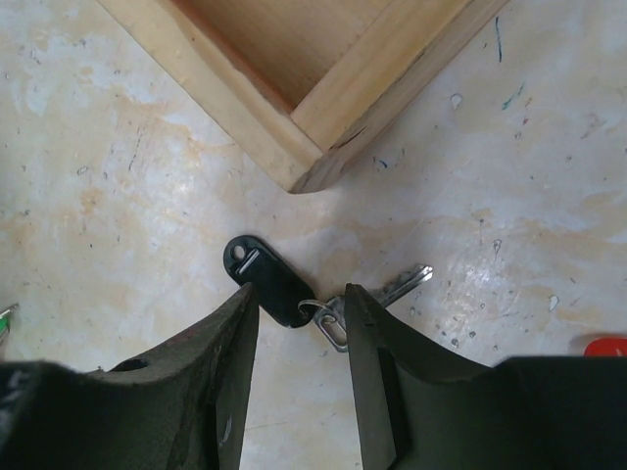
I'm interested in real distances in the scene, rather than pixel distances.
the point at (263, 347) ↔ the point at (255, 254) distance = 0.043 m
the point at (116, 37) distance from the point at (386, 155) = 0.131 m
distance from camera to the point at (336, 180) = 0.154 m
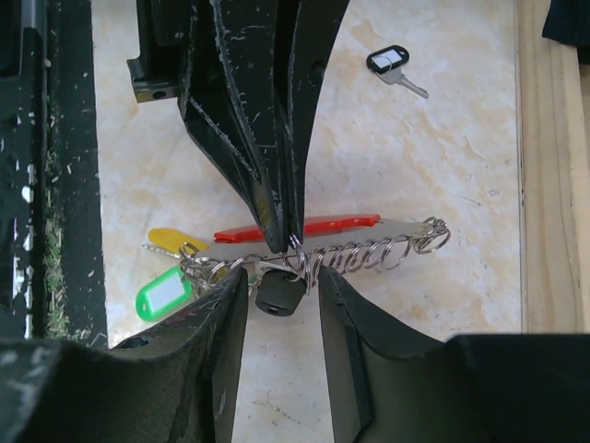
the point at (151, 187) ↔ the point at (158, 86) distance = 0.112 m
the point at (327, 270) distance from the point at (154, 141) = 0.197 m
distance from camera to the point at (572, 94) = 0.286 m
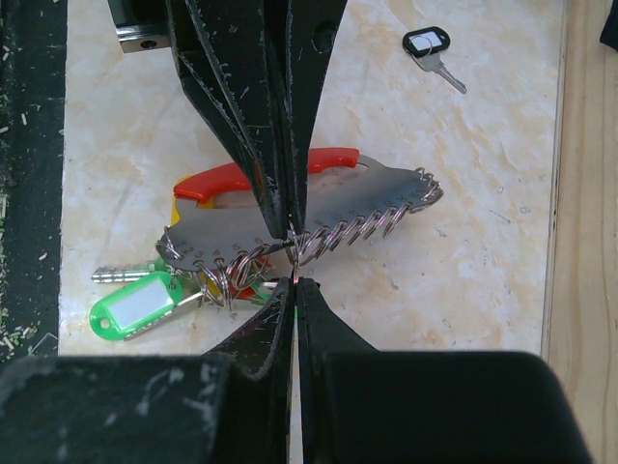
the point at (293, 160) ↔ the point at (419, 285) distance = 0.148 m
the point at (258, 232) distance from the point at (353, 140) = 0.120 m
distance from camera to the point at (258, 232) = 0.174 m
